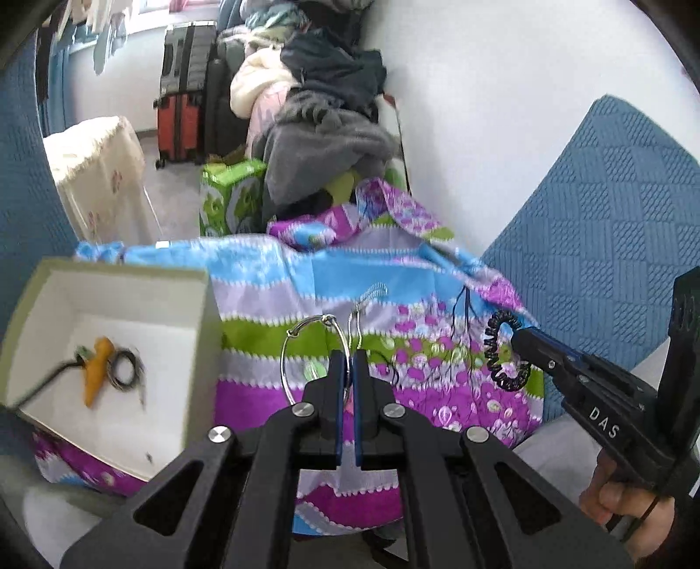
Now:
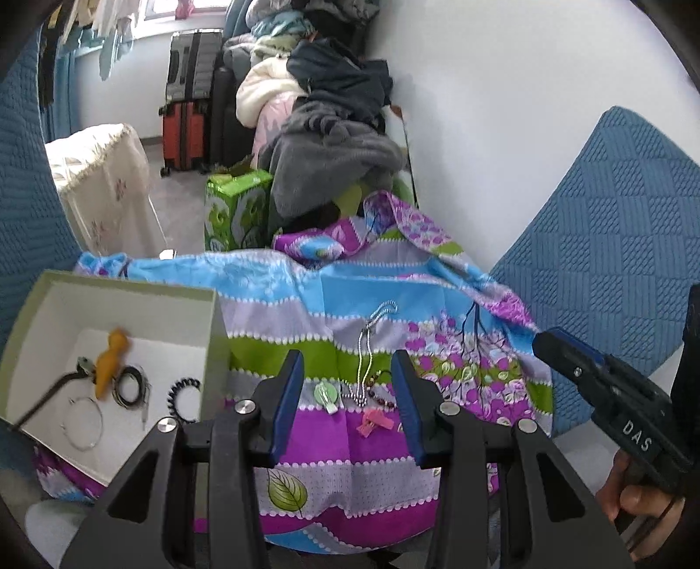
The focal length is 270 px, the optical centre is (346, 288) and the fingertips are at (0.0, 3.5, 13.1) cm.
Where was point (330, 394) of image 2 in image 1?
[320, 373]
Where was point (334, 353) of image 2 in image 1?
[324, 334]
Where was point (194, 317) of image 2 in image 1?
[187, 300]
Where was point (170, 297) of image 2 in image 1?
[164, 283]
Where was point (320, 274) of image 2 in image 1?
[311, 258]
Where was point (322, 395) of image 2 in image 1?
[311, 374]
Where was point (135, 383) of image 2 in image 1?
[130, 365]
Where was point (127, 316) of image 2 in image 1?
[123, 301]
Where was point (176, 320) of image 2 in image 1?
[170, 304]
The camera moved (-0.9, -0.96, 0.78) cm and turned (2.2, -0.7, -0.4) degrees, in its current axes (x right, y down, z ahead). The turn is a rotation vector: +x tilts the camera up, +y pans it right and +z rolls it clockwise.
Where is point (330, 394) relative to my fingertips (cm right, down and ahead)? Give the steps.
Match in image 1: (320, 373)
Lens distortion: too large to triangulate
Estimated depth ~ 27.0 cm
Right of the camera ~ -1.7 cm
Down from the camera ~ 11.3 cm
Offset = (right, down, depth) - fingertips = (-1.7, 11.3, 27.0) - (0.0, 3.5, 13.1) = (-1.7, 7.8, 13.9) cm
Between the fingers? no
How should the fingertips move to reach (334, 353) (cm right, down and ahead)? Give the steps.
Match in image 1: (324, 334)
Lens distortion: small
Corrected for the turn = (324, 334) rotated by (-2.2, 0.7, 0.4) degrees = (327, 345)
Disparity in y = 345 - 353 = -8 px, too small to triangulate
Estimated depth ~ 29.5 cm
Right of the camera ~ -1.3 cm
Down from the camera ~ 7.3 cm
Offset = (right, down, depth) - fingertips = (-1.3, 7.3, 29.5) - (0.0, 3.5, 13.1) = (-1.3, 3.8, 16.4) cm
Between the fingers? no
